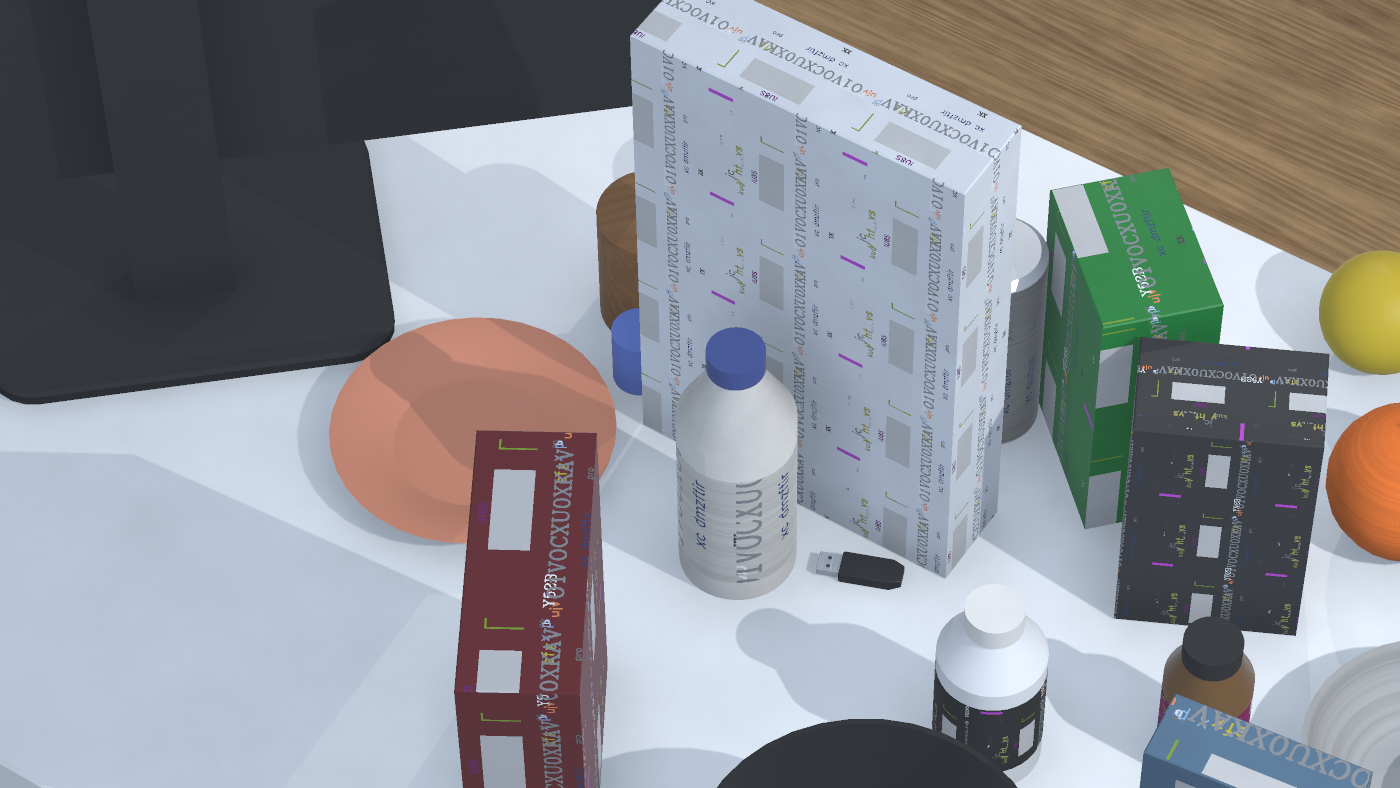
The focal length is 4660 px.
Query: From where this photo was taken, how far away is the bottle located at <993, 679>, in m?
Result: 2.28
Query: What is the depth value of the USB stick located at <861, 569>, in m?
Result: 2.42
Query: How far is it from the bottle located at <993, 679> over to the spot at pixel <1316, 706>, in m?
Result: 0.17
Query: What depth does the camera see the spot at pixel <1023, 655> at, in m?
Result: 2.28
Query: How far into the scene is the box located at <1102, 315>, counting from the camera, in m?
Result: 2.32
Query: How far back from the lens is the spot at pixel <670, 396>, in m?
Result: 2.45
